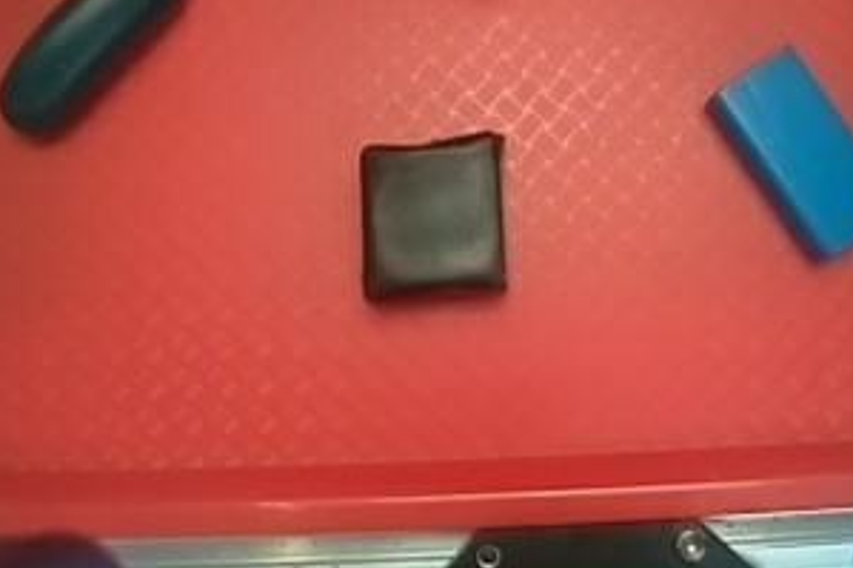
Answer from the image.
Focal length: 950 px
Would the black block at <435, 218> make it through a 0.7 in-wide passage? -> No
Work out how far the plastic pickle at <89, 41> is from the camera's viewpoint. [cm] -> 27.6 cm
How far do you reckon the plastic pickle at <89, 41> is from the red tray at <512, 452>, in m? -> 0.176 m
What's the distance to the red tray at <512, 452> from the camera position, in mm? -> 285 mm
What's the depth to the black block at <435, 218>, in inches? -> 10.9 in
